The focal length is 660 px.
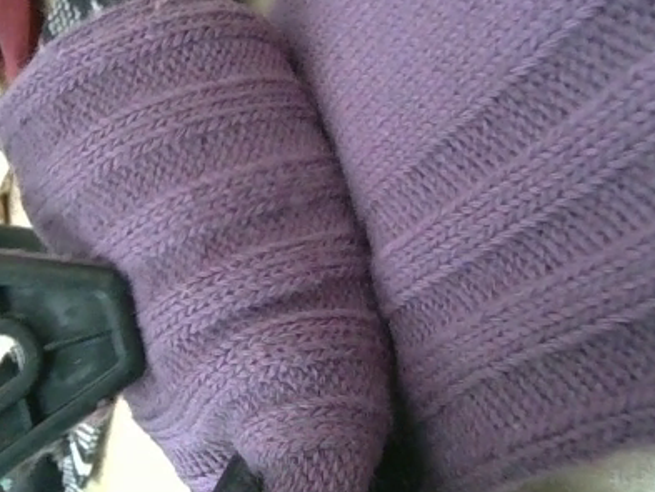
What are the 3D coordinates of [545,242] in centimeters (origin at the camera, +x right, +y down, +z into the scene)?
(2.3, 0.0, 6.9)

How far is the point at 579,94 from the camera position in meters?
0.064

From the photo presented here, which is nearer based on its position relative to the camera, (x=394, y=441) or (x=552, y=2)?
(x=552, y=2)

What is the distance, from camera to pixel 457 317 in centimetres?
7.8

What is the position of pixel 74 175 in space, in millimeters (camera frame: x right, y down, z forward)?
(-32, -9, 80)

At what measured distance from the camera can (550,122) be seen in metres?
0.066

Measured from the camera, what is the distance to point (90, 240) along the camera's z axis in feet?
0.272

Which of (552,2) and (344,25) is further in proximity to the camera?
(344,25)

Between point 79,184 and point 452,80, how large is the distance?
0.153 feet

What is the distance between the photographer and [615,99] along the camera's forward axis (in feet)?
0.200

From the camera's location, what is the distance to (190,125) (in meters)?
0.080

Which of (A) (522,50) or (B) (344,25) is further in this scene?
(B) (344,25)

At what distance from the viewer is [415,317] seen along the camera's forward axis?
82 millimetres

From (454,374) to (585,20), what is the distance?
0.135ft

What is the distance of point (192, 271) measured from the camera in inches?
3.06

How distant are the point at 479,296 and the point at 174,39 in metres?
0.048

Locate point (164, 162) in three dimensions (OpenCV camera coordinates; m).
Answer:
(-0.020, -0.010, 0.079)

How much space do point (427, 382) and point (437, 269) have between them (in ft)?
0.048

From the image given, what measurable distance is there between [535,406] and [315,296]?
2.8 cm

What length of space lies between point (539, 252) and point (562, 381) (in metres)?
0.014

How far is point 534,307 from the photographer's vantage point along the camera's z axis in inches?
2.76
